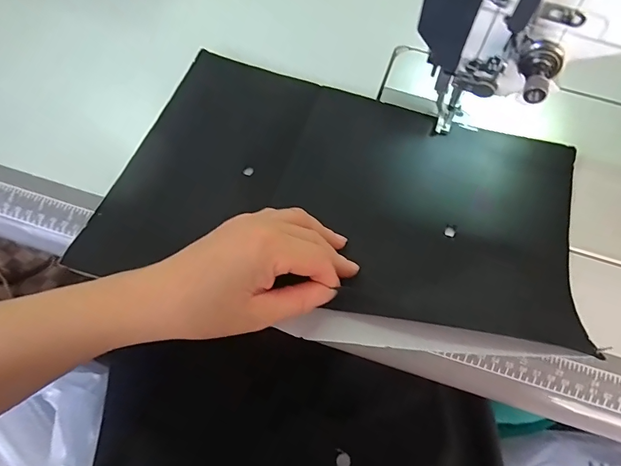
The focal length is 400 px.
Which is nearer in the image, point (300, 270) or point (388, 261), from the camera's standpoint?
point (300, 270)

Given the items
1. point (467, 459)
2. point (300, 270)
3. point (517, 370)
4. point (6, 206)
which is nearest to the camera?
point (300, 270)

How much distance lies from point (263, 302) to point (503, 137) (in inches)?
10.25

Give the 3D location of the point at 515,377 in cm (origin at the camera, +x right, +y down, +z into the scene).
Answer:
(14.7, 10.3, 27.0)

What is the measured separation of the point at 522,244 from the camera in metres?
0.297

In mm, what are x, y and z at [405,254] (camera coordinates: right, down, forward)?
(74, 17, 302)

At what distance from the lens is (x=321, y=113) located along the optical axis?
35.8 centimetres

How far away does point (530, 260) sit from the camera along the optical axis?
291 mm

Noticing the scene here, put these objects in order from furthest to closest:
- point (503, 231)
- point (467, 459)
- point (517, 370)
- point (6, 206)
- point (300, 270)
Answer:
point (467, 459), point (6, 206), point (503, 231), point (517, 370), point (300, 270)

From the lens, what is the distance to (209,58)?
38.4 cm

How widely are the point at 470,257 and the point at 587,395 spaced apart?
0.124 m

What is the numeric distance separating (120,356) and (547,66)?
0.545 metres

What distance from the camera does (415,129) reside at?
35.3cm

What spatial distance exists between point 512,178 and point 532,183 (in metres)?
0.018

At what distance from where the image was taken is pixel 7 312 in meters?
0.236

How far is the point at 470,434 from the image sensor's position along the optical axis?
0.386 m

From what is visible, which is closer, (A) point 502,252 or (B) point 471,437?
(A) point 502,252

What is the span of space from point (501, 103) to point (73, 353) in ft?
1.410

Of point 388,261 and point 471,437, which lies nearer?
point 388,261

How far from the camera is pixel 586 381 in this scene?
262 millimetres

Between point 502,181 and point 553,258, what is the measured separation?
0.076 meters

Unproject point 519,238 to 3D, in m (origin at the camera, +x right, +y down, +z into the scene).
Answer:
(0.166, 0.004, 0.301)

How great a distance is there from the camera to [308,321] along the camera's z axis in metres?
0.273
